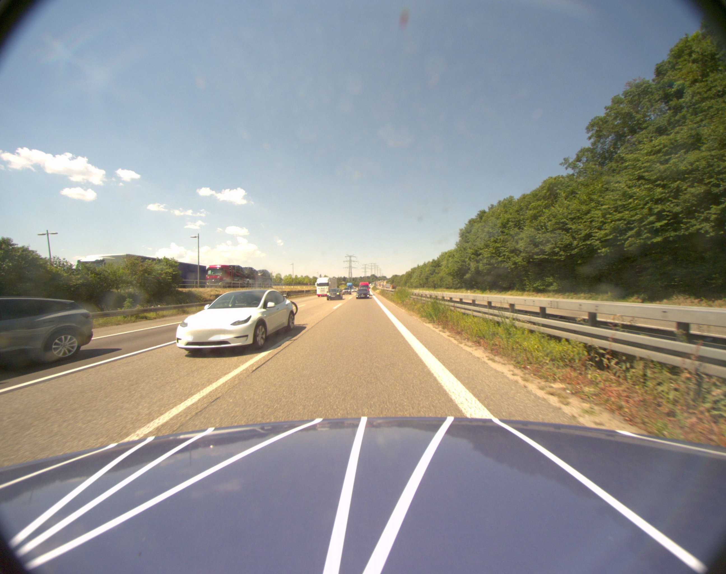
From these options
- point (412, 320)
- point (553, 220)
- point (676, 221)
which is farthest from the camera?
point (553, 220)

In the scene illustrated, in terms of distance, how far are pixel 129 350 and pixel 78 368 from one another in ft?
6.33

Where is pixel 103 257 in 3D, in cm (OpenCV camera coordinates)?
(-2543, -311, 2481)

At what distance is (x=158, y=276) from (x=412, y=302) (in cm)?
2081

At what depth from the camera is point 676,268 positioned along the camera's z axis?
842 inches

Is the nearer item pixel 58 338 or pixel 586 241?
pixel 58 338

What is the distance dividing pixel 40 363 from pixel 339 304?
19985mm

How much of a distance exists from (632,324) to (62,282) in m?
23.9

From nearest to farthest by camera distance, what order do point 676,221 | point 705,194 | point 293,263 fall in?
point 705,194
point 676,221
point 293,263

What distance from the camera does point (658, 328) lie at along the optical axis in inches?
138

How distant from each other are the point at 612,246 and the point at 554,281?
31.9 feet

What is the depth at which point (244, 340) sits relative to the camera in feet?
20.2

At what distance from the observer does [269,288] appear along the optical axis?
46169 millimetres

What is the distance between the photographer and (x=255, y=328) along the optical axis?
647 cm

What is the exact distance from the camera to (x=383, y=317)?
45.2 feet

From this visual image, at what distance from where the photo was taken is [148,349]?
7.97m

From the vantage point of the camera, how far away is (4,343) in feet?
17.2

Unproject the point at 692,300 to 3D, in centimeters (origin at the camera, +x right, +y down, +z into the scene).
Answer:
(2581, 82, 2003)

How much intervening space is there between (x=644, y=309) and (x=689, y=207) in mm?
7819

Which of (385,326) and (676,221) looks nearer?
(385,326)

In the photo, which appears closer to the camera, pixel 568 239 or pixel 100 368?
pixel 100 368

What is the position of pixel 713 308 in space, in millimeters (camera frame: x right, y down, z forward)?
(24948, 1325, 18234)

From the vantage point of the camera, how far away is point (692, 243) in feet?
62.3
